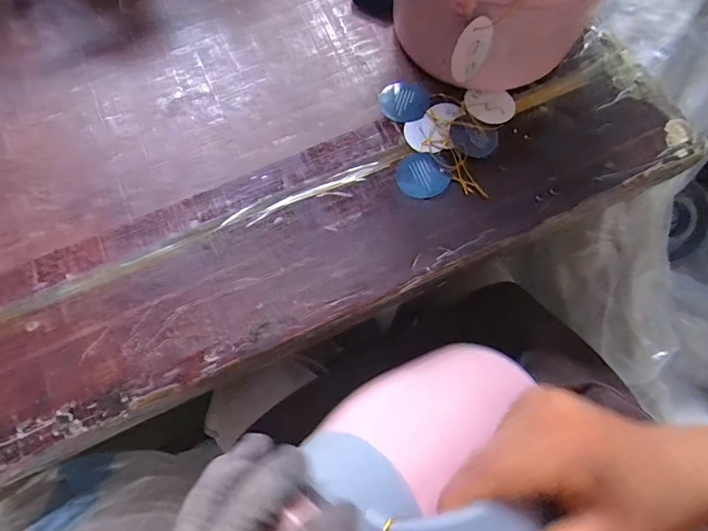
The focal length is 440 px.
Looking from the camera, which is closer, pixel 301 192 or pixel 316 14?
pixel 301 192

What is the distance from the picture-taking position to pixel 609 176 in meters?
0.425

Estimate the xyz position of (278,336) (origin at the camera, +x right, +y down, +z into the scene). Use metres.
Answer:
(-0.066, 0.062, 0.378)

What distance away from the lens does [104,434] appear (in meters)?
0.356

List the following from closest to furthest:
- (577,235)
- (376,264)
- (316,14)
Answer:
(376,264) → (316,14) → (577,235)

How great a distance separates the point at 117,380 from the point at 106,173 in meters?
0.204

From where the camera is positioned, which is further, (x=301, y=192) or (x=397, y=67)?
(x=397, y=67)

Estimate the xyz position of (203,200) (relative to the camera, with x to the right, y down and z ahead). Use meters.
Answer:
(-0.146, -0.063, 0.421)

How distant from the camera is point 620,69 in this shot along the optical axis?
0.474m

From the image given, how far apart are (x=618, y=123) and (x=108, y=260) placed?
0.523 meters

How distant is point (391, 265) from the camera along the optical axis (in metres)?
0.399

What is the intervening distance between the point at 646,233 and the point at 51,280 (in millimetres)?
652

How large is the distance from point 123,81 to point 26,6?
17.7cm

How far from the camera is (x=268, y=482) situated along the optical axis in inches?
7.22

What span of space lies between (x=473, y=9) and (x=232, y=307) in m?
0.323

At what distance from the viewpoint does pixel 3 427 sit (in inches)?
13.92

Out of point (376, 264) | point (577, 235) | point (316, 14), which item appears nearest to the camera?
point (376, 264)

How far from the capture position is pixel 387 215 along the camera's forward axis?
41.5 centimetres

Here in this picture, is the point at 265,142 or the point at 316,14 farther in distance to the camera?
the point at 316,14

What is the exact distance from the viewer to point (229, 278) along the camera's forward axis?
39.4cm

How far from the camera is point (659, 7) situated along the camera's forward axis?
510mm

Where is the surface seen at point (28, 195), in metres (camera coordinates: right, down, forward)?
(-0.317, -0.068, 0.424)

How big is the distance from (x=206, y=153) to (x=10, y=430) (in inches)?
11.48
